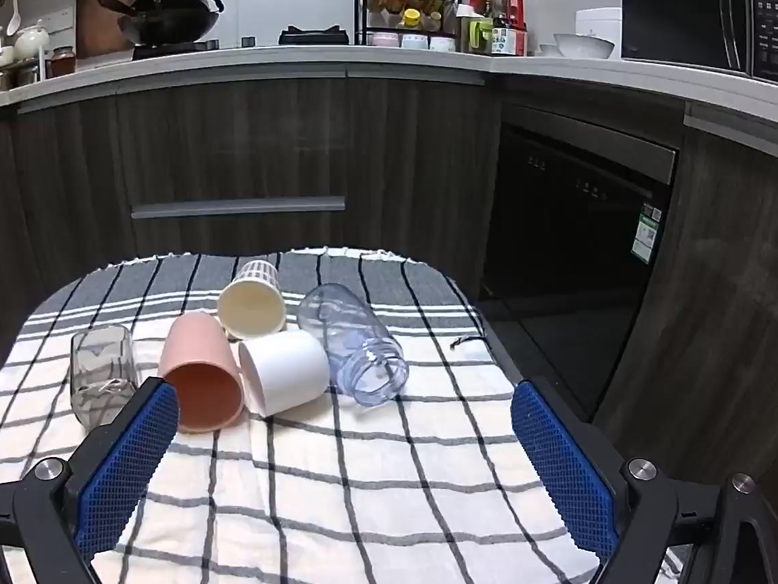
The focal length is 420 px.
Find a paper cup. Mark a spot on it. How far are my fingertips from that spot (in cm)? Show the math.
Where the fingertips would meet: pixel (347, 377), depth ≈ 12.9 cm
Paper cup: pixel (283, 367), depth ≈ 32.4 cm
Ahead = object depth − fingertip depth = 32.4 − 12.9 = 19.5 cm
Right of the fingertips ≈ -4.9 cm
Down from the fingertips ≈ 4.7 cm
Straight-line distance = √(ahead² + right² + down²) = √(19.5² + (-4.9)² + 4.7²) = 20.6 cm
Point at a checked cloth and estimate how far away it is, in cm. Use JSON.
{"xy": [332, 536], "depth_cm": 23.6}
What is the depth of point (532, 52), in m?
0.993
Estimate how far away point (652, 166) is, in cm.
47.5
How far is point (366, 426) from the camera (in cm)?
33.5
